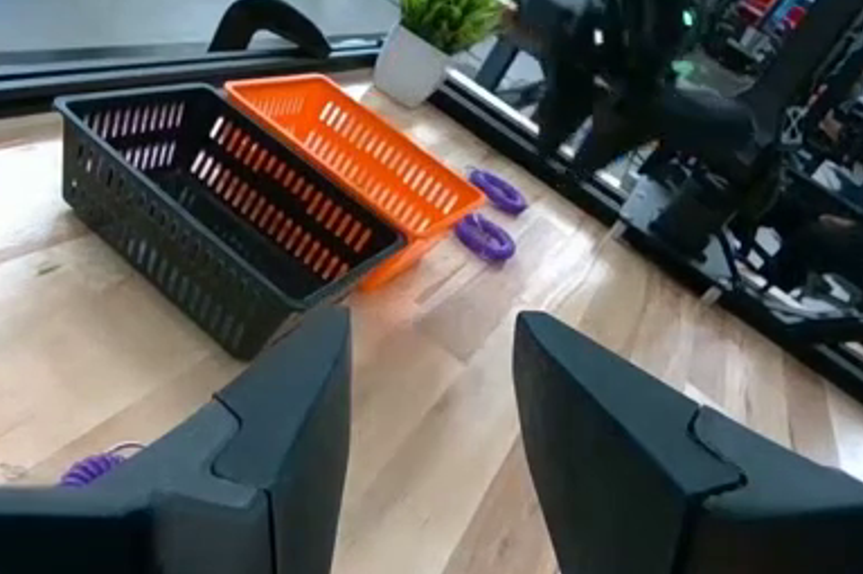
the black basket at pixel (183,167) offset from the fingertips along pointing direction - 31.8 cm
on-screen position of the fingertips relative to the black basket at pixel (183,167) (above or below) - below
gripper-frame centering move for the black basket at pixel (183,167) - left by 12.8 cm; down by 6.2 cm
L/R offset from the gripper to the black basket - left by 12.8 cm
